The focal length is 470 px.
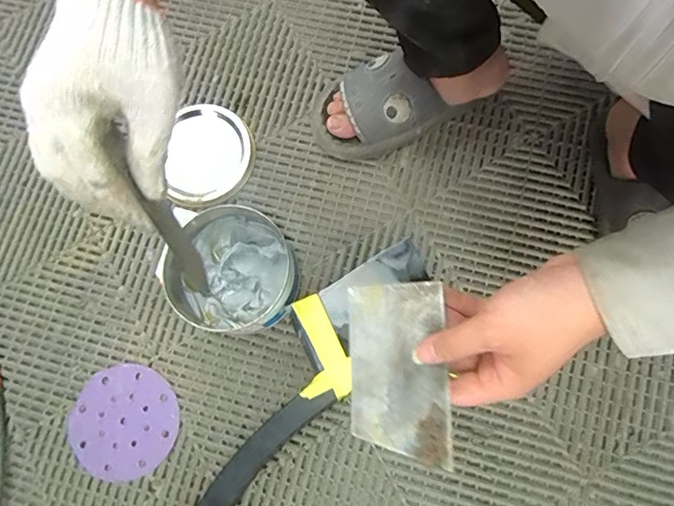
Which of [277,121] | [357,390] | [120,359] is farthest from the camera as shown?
[277,121]

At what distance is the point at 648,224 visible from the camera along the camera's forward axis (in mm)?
278

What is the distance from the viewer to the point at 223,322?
61.1 centimetres

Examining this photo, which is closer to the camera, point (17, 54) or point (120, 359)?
point (120, 359)

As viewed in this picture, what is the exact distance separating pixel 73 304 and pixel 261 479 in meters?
0.35

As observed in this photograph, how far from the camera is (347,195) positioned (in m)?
0.66

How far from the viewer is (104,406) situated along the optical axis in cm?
60.9

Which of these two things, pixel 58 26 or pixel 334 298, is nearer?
pixel 58 26

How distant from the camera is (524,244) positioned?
1.996 feet

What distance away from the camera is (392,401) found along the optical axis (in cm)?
34.8

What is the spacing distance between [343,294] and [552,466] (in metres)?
0.32

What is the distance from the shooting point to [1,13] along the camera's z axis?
762mm

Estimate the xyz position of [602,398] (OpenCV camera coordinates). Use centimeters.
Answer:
(32.0, 17.6, 55.3)

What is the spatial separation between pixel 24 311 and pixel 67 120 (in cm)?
49.2

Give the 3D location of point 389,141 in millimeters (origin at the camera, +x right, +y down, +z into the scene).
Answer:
(72, -150, 640)

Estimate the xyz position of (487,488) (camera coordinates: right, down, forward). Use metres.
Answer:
(0.180, 0.281, 0.547)

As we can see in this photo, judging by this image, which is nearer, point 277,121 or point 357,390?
point 357,390

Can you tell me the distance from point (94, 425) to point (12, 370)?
5.48 inches

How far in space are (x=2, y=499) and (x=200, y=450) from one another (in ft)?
0.81

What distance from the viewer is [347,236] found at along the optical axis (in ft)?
2.12

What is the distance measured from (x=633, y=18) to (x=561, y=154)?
46.3 cm

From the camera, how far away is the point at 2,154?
27.96 inches

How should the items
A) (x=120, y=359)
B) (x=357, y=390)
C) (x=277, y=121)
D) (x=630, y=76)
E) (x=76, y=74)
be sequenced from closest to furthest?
(x=630, y=76) → (x=76, y=74) → (x=357, y=390) → (x=120, y=359) → (x=277, y=121)
